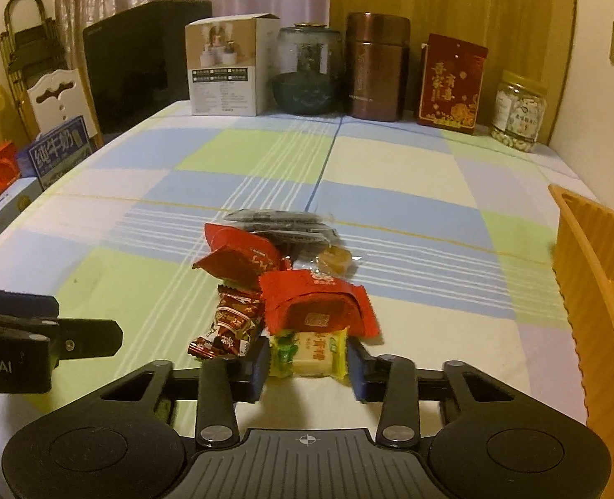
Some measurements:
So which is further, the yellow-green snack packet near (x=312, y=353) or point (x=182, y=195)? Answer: point (x=182, y=195)
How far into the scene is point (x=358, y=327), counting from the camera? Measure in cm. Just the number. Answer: 17.0
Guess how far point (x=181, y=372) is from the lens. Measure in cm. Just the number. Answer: 8.6
